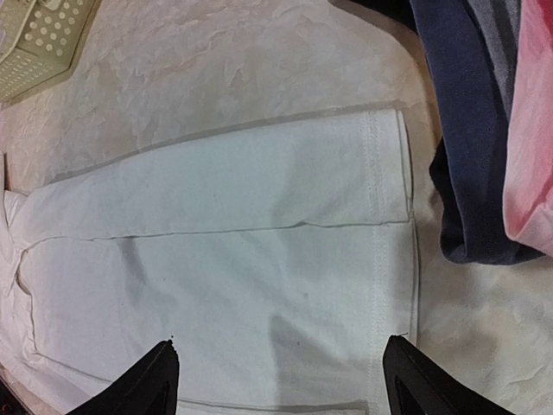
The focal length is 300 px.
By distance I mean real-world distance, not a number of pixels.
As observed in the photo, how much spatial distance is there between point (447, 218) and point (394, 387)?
0.198ft

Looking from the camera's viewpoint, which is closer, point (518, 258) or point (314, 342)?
point (518, 258)

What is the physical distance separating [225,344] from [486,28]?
0.679 feet

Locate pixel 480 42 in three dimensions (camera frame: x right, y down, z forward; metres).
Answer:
(0.065, -0.052, 0.068)

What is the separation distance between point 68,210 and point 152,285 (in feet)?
0.43

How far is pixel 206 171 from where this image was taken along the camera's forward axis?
187mm

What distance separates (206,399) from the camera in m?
0.18

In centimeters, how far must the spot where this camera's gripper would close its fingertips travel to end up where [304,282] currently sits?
7.1

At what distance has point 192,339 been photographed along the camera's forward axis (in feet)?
0.60

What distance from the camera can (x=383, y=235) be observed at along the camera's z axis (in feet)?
0.49

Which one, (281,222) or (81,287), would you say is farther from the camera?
(81,287)

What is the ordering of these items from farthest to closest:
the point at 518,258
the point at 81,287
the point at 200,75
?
the point at 81,287, the point at 200,75, the point at 518,258

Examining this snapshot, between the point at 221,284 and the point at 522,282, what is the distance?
181 millimetres

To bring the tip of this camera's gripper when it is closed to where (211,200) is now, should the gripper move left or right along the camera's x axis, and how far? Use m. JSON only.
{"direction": "left", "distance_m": 0.044}

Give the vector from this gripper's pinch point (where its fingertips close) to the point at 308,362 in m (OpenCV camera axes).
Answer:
(0.017, 0.040, 0.065)

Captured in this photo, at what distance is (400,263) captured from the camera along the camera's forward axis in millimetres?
145

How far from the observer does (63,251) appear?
0.787 feet

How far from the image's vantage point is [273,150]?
0.565 feet

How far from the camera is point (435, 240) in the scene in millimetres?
140

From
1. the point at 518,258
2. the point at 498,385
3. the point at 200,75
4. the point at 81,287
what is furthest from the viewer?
the point at 81,287

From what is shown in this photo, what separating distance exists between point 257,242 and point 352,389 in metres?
0.11

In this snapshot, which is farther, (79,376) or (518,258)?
(79,376)

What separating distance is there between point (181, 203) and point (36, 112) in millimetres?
298

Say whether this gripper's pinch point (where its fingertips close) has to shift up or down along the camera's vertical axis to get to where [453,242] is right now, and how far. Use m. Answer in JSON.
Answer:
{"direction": "up", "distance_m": 0.042}

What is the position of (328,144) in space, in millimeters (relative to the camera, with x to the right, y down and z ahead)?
(29, -35, 162)

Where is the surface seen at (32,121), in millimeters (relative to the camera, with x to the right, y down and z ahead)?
(-330, -114, 289)

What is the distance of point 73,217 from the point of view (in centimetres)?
23.5
